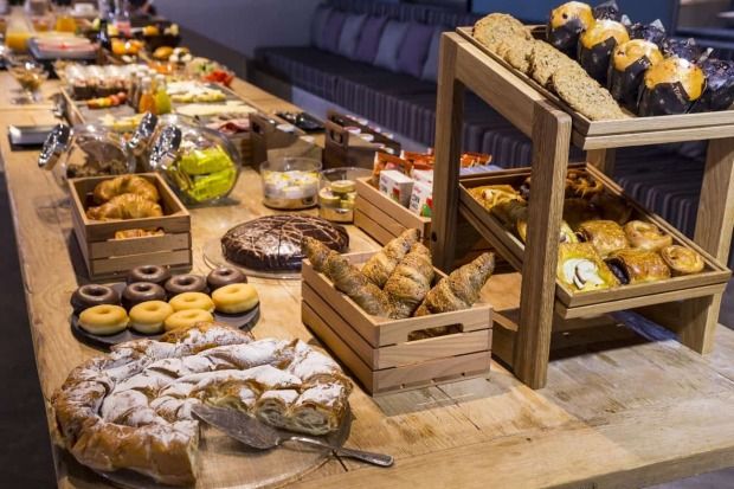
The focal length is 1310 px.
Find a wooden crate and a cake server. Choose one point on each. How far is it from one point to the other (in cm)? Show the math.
Wooden crate: pixel (597, 296), depth ≈ 164.6 cm
Cake server: pixel (272, 435), depth ≈ 155.3 cm
Gap in the image plane ≈ 43.2 cm
Depth gap = 164.6 - 155.3 = 9.3 cm
Total distance = sqrt(gap in the image plane^2 + depth gap^2) = sqrt(43.2^2 + 9.3^2) = 44.2 cm
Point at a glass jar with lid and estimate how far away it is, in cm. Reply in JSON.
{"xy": [84, 153], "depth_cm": 241.1}
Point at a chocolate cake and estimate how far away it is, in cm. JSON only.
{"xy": [278, 240], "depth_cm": 206.2}
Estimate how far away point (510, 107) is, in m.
1.686
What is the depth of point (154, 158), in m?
2.355
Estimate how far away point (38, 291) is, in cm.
195.9
